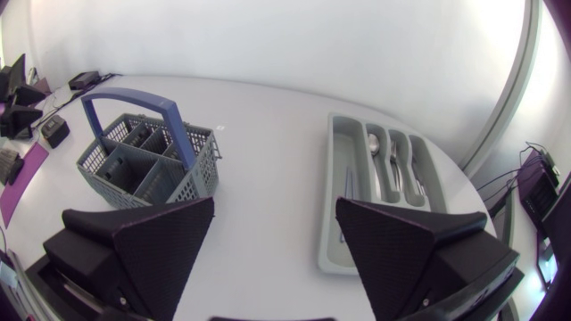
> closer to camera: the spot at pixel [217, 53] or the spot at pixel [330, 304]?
spot at pixel [330, 304]
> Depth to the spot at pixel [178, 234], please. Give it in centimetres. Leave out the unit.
6.4
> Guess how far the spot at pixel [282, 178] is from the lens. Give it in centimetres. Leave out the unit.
39.1
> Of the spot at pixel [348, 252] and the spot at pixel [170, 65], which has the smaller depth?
spot at pixel [348, 252]
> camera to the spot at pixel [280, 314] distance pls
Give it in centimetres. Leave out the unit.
21.2
